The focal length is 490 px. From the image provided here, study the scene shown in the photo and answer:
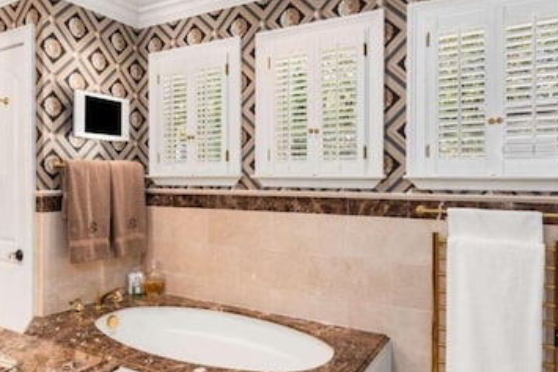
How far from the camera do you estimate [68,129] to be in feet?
9.71

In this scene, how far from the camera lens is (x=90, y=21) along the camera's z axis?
3101 millimetres

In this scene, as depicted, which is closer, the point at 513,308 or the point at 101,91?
the point at 513,308

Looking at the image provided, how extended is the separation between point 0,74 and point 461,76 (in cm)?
273

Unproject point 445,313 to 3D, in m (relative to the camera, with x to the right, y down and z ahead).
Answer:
(0.84, 0.66, 2.62)

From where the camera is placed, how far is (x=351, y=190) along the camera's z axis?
9.34 feet

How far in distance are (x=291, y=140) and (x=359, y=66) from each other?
574mm

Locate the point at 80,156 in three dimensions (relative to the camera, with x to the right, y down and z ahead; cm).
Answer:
(-131, -20, 307)

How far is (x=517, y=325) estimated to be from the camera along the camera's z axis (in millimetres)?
2358

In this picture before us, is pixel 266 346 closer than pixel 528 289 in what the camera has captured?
No

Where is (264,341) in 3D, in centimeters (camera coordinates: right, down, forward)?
(-10, 95, 297)

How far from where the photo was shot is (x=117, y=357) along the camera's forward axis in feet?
7.57

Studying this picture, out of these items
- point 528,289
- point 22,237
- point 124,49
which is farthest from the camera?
point 124,49

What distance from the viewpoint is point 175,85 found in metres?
3.37

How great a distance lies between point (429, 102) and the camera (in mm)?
2620

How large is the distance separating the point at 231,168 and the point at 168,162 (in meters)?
0.53

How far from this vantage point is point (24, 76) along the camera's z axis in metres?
2.83

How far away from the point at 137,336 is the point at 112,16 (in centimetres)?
219

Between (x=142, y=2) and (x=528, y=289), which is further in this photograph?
(x=142, y=2)

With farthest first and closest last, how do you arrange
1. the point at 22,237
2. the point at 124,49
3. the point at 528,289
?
the point at 124,49
the point at 22,237
the point at 528,289

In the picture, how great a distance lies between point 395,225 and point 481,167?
52cm

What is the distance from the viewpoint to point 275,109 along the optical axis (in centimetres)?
303

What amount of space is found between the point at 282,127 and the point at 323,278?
942 mm
